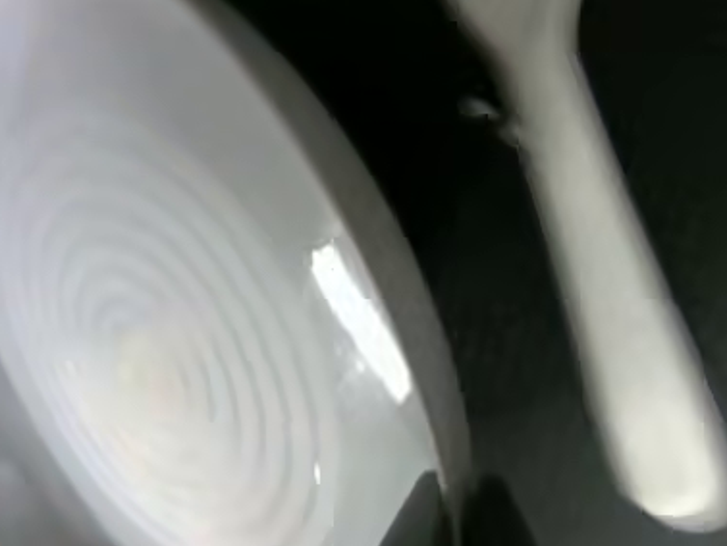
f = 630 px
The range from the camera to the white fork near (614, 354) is 5.0 in.
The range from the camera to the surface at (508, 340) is 5.5 in.
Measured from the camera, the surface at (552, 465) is 5.7 in away.
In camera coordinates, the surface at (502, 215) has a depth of 5.1 in.
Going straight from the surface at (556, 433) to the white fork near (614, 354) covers 1.0 in.
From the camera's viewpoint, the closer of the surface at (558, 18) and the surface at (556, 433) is the surface at (558, 18).
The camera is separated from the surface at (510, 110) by 4.8 in.
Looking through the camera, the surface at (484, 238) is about 5.2 in away.
